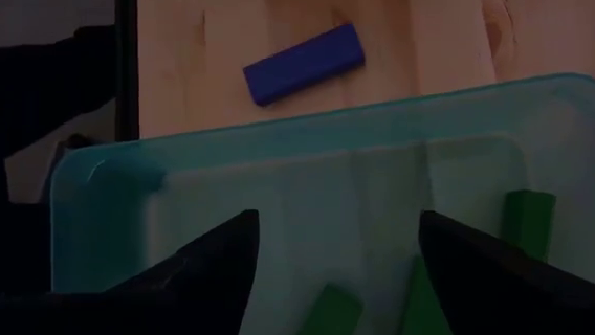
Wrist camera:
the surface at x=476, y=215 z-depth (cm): 18.5
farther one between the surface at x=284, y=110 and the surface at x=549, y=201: surface at x=284, y=110
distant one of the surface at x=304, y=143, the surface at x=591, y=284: surface at x=304, y=143
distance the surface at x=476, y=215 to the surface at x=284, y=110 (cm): 13.0
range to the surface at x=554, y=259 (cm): 17.3
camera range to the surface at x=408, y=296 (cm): 18.4
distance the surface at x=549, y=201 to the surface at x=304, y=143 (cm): 13.4
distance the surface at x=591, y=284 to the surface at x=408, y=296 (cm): 13.2
